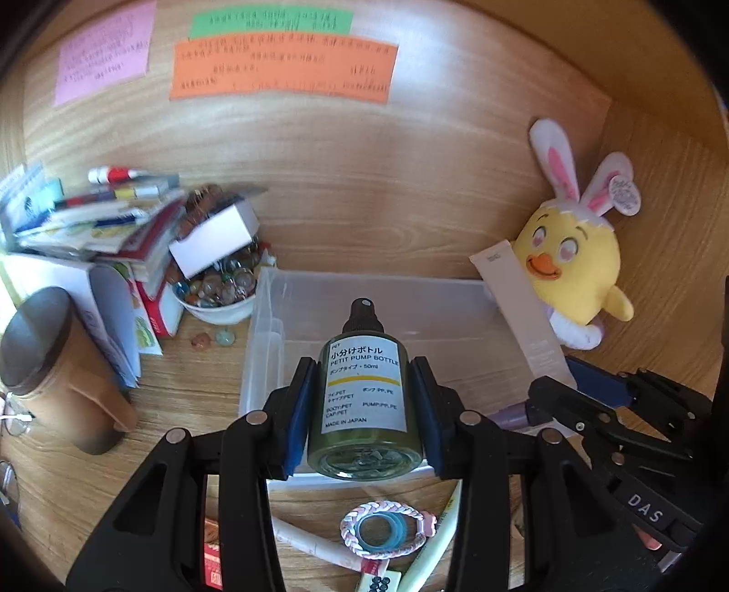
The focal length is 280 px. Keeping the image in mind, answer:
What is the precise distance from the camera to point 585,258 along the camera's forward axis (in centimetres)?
22.7

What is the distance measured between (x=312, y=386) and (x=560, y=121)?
0.39 m

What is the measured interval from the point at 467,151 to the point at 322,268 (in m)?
0.22

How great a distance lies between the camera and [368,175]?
27.0cm

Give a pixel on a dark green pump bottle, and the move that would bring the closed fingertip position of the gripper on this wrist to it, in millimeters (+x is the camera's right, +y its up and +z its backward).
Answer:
[365,401], offset (1, 1, 46)

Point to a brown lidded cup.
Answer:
(59, 369)

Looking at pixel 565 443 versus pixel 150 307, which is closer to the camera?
pixel 565 443

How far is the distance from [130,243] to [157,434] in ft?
0.50

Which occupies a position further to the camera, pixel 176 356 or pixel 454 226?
pixel 454 226

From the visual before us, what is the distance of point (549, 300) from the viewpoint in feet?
0.83

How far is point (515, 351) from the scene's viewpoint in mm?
296

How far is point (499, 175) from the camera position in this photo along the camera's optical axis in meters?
0.29

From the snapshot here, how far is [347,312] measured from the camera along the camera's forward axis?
0.26 meters

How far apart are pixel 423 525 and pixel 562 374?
0.14 m

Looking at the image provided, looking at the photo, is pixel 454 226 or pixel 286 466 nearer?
pixel 286 466

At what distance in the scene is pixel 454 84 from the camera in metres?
0.21

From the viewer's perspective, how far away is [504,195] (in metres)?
0.31

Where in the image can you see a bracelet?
[387, 528]

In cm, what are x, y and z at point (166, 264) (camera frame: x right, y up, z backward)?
(-18.2, 2.7, -21.0)

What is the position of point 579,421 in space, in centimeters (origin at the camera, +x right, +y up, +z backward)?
(10.4, -6.1, -9.5)

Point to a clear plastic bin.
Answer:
(410, 292)
